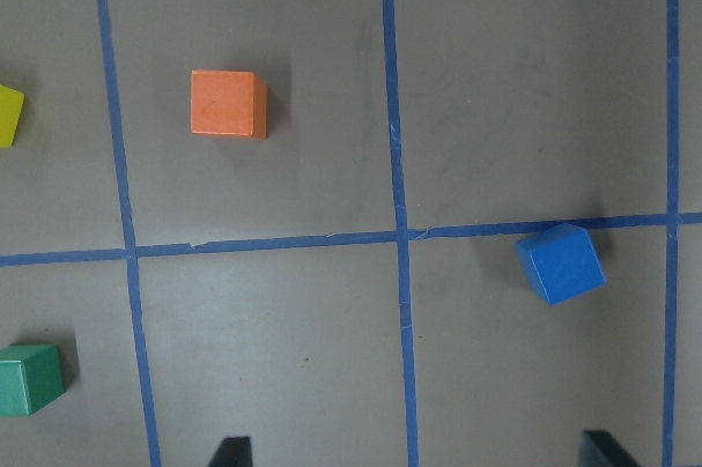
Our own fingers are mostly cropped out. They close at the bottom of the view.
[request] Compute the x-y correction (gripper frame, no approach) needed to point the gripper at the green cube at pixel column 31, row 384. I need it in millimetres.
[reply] To line the gripper up with the green cube at pixel column 31, row 384 in its own frame, it should move 305 mm left and 88 mm down.
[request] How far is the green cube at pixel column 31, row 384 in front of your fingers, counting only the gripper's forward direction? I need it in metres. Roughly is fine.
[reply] Looks like 0.29 m.
